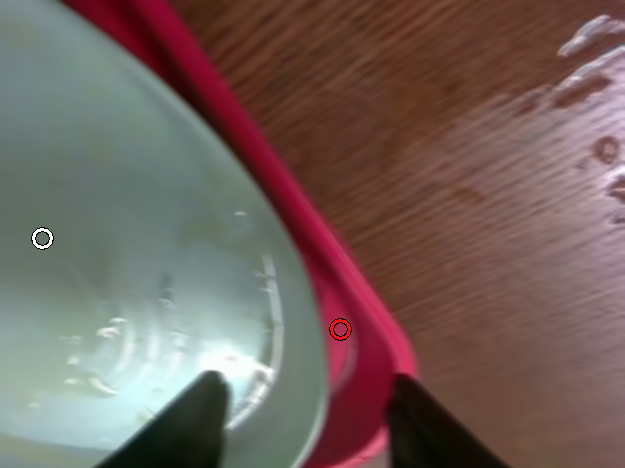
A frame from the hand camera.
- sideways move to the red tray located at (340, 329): 1.0 cm to the right
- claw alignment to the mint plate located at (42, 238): 7.1 cm to the left, 2.3 cm up
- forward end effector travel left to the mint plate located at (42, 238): 3.2 cm
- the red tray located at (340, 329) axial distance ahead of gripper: 2.9 cm
